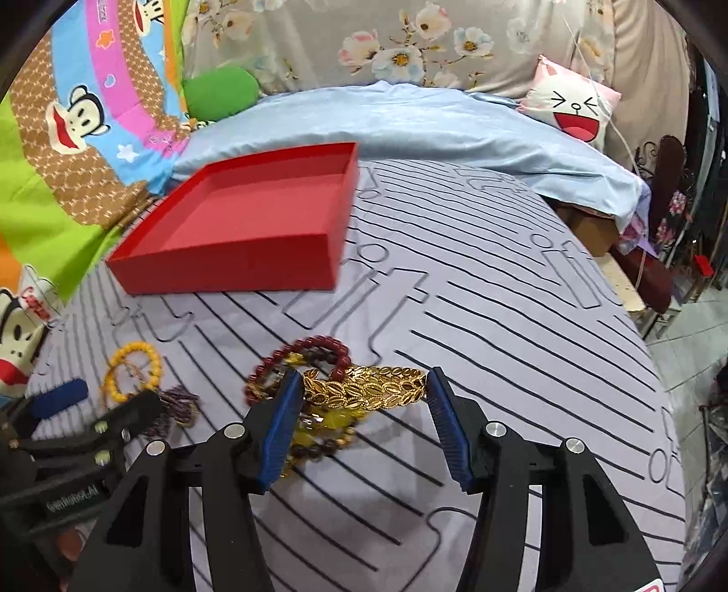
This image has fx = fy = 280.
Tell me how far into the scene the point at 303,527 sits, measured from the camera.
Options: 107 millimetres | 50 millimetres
107 millimetres
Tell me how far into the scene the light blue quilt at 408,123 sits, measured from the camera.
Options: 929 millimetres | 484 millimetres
484 millimetres
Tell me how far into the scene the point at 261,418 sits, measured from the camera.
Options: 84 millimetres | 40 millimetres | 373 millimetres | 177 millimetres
84 millimetres
